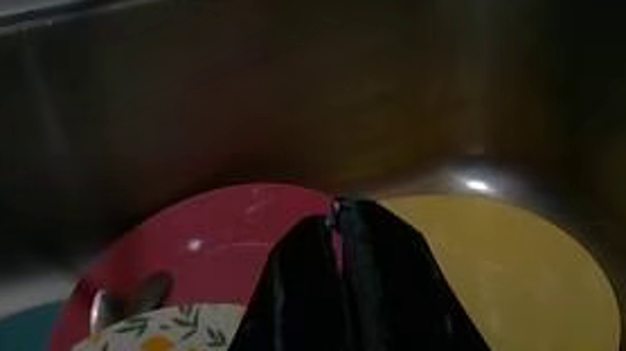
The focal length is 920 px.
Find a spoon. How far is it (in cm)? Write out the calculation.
Location: (111, 309)
Endpoints: (91, 314), (172, 280)
Apparent span = sqrt((172 - 91)^2 + (314 - 280)^2) = 88 px
Actual span: about 5.4 cm
Distance = focal length * actual span / apparent span = 920 * 5.4 / 88 = 56.5 cm
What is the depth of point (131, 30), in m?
0.556
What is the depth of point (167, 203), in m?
0.615
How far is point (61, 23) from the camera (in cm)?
54.5
